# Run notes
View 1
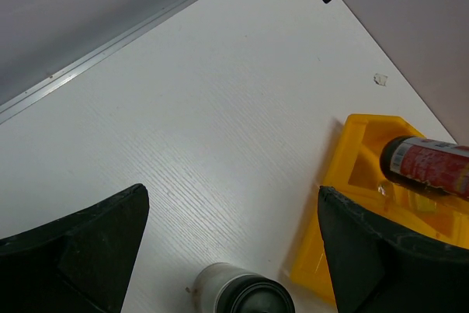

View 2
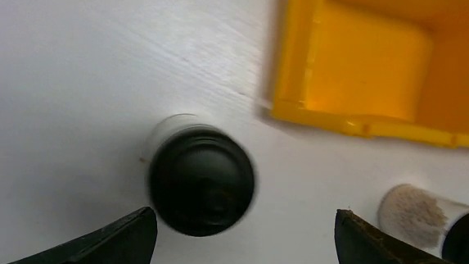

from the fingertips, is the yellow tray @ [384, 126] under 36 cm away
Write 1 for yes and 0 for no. 1
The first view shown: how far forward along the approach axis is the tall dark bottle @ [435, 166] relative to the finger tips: 9.9 cm
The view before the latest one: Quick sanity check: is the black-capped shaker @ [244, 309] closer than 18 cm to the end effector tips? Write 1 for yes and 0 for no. 1
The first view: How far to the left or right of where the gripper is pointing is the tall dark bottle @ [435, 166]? Right 19.3 cm
